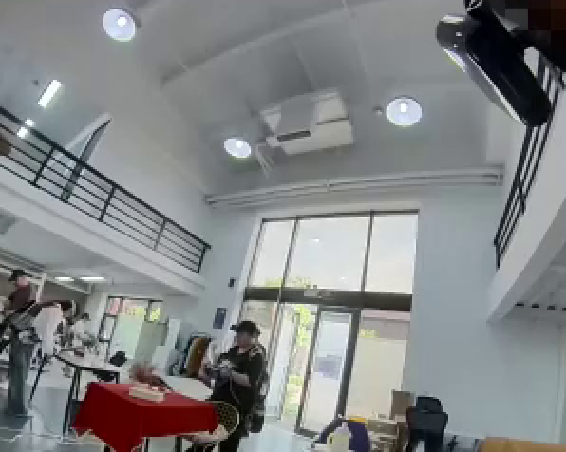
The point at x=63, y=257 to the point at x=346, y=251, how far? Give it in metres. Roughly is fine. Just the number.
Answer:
6.2
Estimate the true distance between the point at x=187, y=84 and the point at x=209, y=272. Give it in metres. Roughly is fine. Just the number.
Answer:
3.9
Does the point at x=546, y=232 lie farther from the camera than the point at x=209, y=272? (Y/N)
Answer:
N
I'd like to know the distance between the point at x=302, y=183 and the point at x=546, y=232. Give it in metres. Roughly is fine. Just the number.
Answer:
4.5
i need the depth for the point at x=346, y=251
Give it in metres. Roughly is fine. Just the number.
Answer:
5.4
